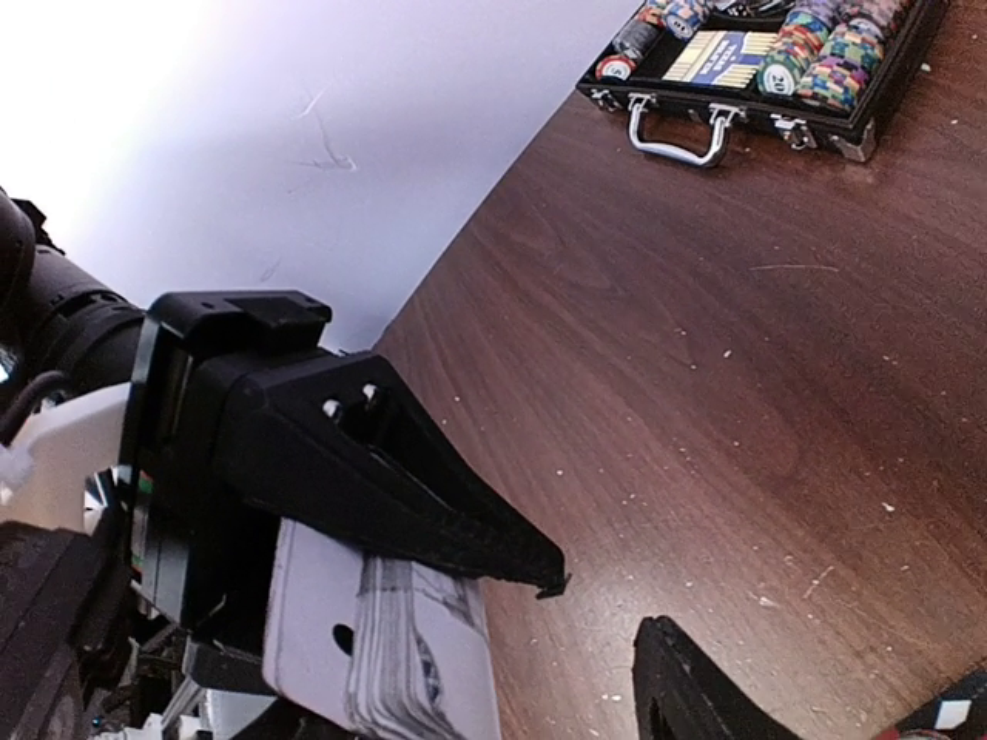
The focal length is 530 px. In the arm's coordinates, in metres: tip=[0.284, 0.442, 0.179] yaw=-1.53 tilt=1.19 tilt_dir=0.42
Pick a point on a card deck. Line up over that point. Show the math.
Card deck: pixel (409, 648)
Spot straight below the gripper: (509, 647)
Gap right in the picture ≈ 0.003 m
Gap up in the picture ≈ -0.002 m
Picture right, in the arm's axes = (cos(yaw), sin(yaw)) = (cos(-1.53), sin(-1.53)) = (0.041, -0.999)
Picture up, in the arm's axes = (-sin(yaw), cos(yaw)) = (0.999, 0.041)
Move = gap right × picture right + gap up × picture up = 0.003 × (0.041, -0.999) + (-0.002) × (0.999, 0.041) = (-0.002, -0.003) m
New position = tip + move = (0.284, 0.442) + (-0.002, -0.003) = (0.282, 0.439) m
Length of the move = √((-0.002)² + (-0.003)²) = 0.004 m
Lined up before moving (within 0.02 m)? 0.004 < 0.02, so yes
